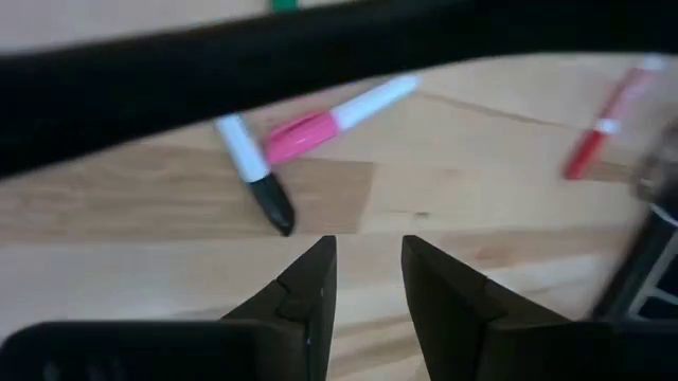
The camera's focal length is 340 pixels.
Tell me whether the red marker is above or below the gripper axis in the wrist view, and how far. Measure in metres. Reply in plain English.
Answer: In the eye-in-hand camera, the up/down gap between the gripper's aim and the red marker is 0.044 m up.
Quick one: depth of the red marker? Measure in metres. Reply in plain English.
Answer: The distance from the camera to the red marker is 0.284 m.
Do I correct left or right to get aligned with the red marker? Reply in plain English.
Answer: To bring the tool in line with the red marker, nudge it right.
